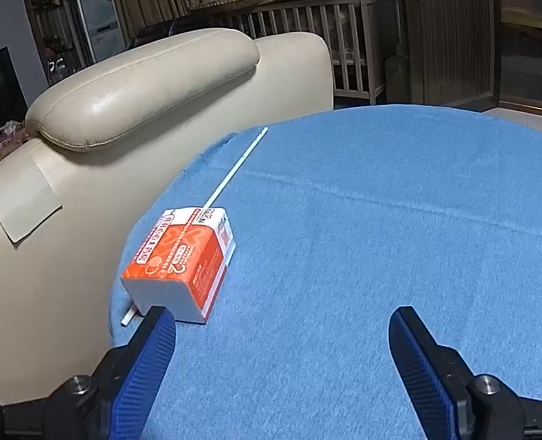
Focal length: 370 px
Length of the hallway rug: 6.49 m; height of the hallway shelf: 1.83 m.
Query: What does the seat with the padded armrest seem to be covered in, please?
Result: Leather or a leather-like material
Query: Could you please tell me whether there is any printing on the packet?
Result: Yes, there is.
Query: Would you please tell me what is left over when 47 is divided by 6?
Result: The remainder is 5.
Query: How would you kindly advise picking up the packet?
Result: Please grip it gently by its sides so that it isn't squashed.
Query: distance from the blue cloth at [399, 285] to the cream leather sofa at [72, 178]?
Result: 52.2 centimeters
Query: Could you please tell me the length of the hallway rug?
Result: The hallway rug is 6.49 m long.
